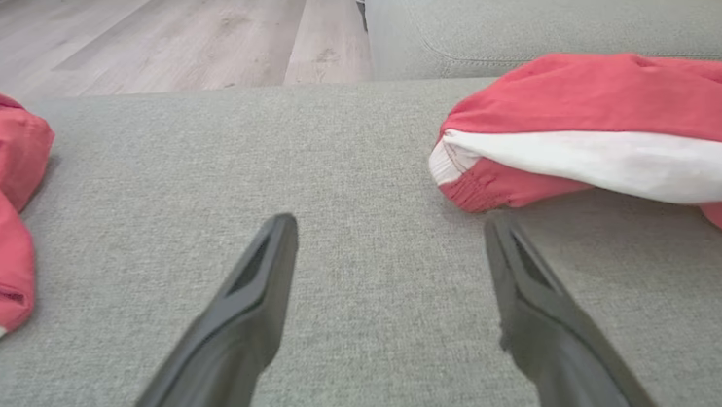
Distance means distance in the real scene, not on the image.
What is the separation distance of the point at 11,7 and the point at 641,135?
8.991ft

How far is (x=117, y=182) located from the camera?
10.35 inches

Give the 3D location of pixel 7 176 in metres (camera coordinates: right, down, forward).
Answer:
(-0.171, -0.013, 0.236)

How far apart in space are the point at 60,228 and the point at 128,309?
2.95 inches

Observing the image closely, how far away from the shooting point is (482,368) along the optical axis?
15.8cm

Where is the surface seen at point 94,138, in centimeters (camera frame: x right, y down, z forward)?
(-17.0, -4.2, 31.2)

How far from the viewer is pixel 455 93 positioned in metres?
0.350

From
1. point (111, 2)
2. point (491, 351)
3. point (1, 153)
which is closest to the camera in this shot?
point (491, 351)

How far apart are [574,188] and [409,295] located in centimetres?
8.0

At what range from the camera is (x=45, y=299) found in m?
0.195

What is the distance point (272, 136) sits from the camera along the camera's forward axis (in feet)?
0.971

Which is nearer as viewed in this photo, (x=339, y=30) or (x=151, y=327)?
(x=151, y=327)

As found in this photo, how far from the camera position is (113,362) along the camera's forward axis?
0.169 m

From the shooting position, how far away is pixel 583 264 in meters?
0.190

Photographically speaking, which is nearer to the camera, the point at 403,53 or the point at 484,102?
the point at 484,102

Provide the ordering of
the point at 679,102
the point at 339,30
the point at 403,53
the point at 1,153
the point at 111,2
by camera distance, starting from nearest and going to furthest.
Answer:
the point at 679,102 → the point at 1,153 → the point at 403,53 → the point at 339,30 → the point at 111,2

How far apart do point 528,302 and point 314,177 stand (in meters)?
0.182

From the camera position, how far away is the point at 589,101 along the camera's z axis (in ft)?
0.634

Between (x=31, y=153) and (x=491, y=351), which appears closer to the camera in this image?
(x=491, y=351)

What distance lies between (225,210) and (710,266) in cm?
21.5

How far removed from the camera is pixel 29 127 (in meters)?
0.273

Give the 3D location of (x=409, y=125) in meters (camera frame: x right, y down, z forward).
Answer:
(0.031, -0.050, 0.300)
